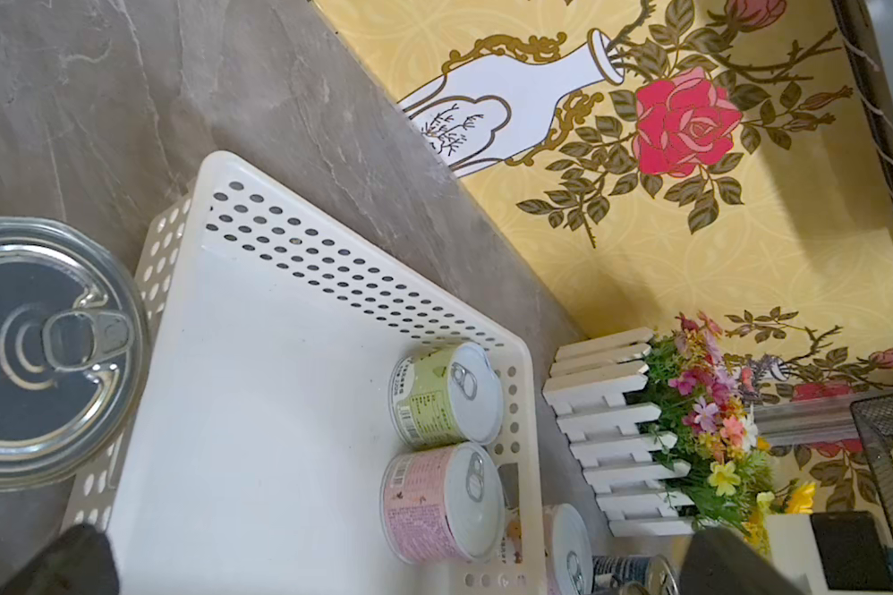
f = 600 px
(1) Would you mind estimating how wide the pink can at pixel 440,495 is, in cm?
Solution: Approximately 9.4 centimeters
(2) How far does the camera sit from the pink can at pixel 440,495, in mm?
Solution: Approximately 432 millimeters
